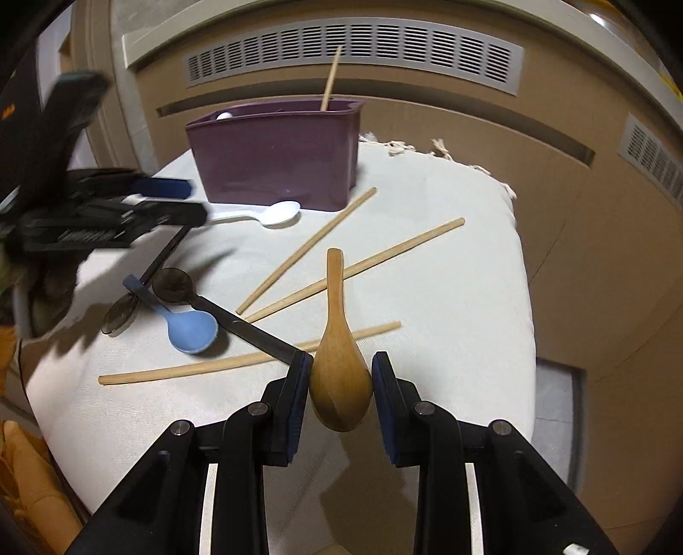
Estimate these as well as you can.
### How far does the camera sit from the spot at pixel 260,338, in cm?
It's about 17.2 centimetres away.

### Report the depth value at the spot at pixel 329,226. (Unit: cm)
I'd estimate 25.0 centimetres.

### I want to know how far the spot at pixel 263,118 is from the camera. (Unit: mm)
Estimated at 194 millimetres.

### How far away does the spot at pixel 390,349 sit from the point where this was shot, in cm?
Approximately 17.3 centimetres.

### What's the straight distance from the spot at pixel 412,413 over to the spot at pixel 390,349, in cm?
Estimated: 9.6 centimetres.

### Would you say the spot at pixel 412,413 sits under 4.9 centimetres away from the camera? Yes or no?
no

